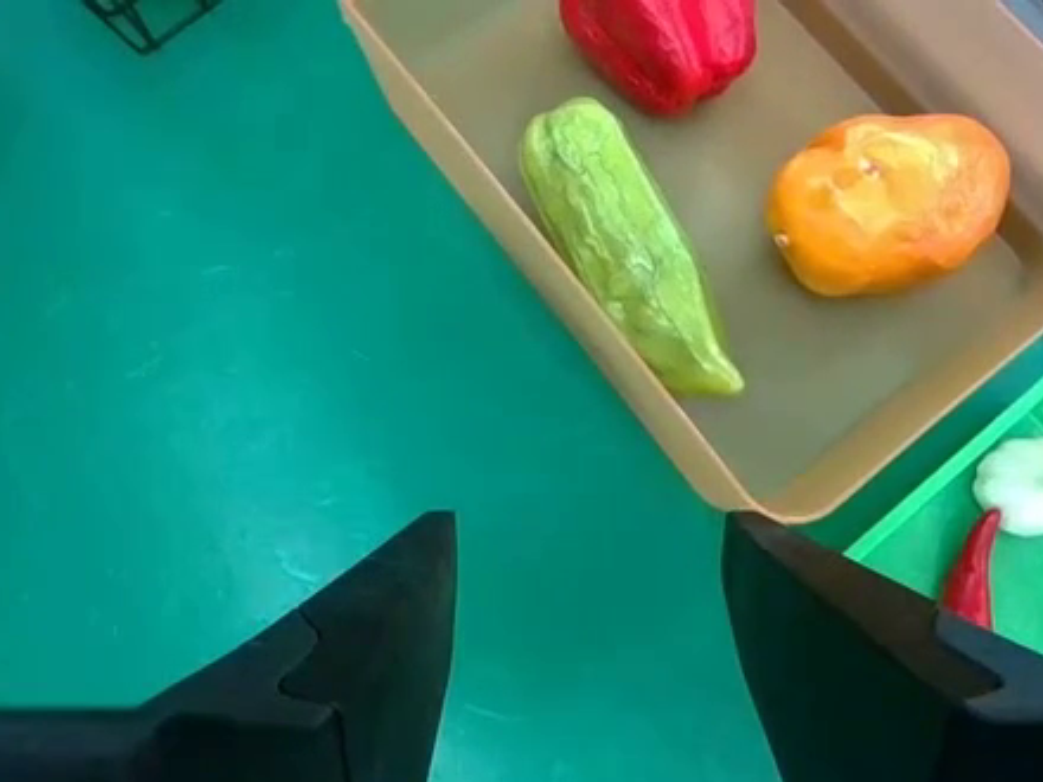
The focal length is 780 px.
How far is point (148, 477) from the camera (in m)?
0.290
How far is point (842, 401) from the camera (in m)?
0.300
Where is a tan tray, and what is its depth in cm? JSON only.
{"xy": [859, 366], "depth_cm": 30.4}
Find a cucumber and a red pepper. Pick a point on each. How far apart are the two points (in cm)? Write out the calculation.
Cucumber: at (612, 226), depth ≈ 26.7 cm
Red pepper: at (669, 48), depth ≈ 28.3 cm
Gap across the image ≈ 7.3 cm
Depth gap = 28.3 − 26.7 = 1.6 cm
Total distance = √(gap across the image² + depth gap²) = √(7.3² + 1.6²) = 7.5 cm
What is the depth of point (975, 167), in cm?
26.3
